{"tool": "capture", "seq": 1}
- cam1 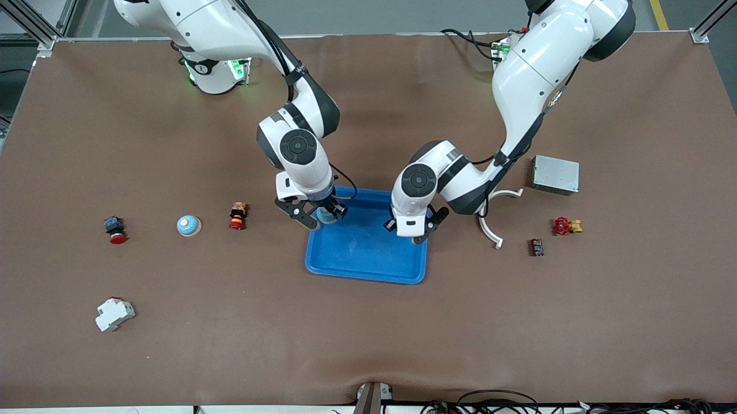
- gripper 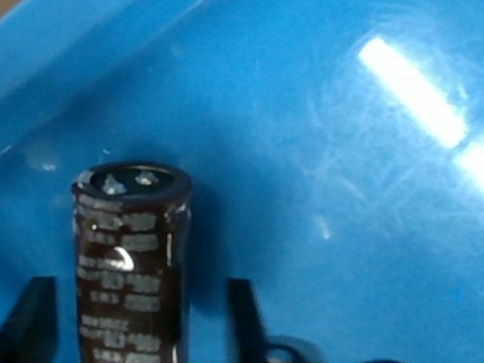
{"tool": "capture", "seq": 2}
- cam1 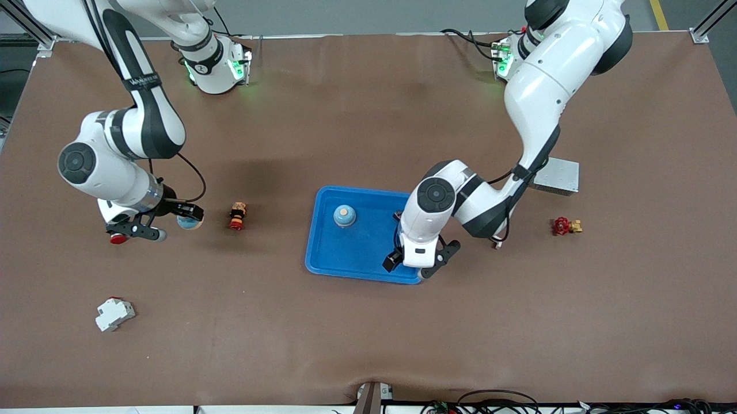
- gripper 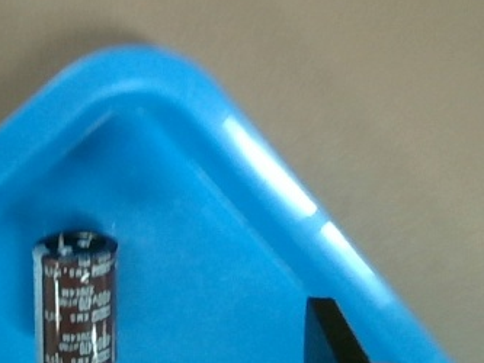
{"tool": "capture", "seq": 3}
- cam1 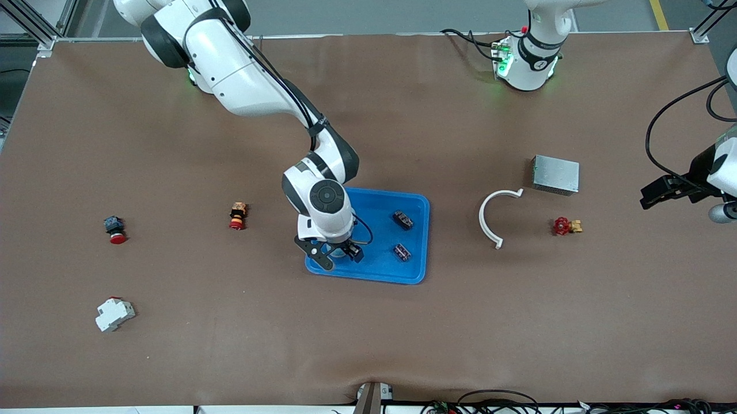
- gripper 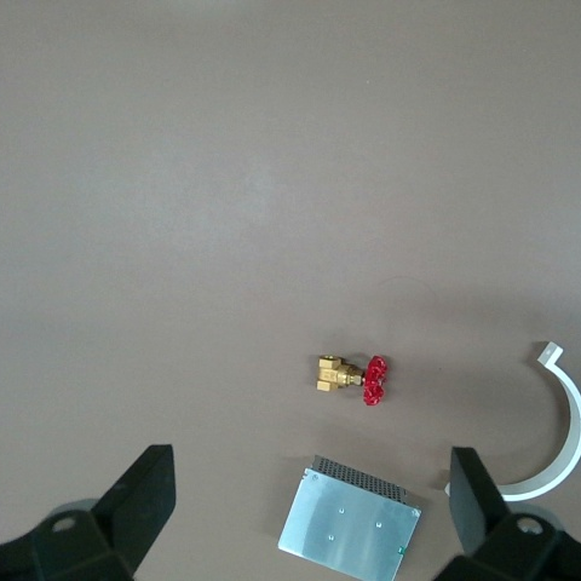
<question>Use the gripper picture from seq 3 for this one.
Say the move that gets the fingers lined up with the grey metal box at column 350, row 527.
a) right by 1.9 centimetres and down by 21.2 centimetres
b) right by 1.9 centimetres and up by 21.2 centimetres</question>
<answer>a</answer>
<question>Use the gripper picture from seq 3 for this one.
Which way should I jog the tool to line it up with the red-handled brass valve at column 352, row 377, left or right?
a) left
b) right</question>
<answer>b</answer>
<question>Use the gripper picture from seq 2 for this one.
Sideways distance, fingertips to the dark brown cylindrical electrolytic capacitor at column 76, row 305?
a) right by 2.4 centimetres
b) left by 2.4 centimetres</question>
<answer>b</answer>
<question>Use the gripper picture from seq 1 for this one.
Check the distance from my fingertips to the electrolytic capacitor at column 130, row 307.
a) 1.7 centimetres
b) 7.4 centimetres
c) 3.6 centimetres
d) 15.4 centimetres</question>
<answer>c</answer>
